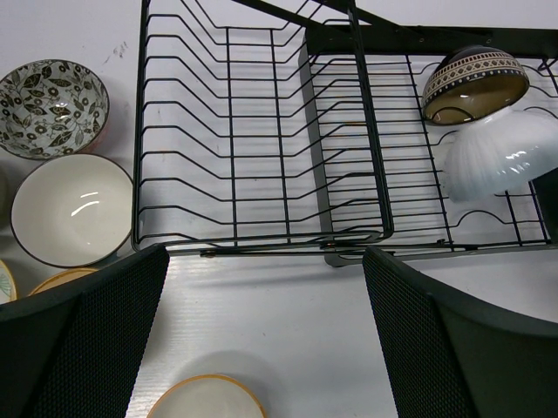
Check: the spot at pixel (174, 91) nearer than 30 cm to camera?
No.
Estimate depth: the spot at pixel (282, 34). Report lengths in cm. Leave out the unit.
47.3
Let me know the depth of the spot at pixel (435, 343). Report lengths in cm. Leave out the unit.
8.2
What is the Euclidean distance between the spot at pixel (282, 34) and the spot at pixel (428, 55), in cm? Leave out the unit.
20.6
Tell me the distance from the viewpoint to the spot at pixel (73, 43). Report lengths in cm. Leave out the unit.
43.5
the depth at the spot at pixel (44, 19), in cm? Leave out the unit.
43.9
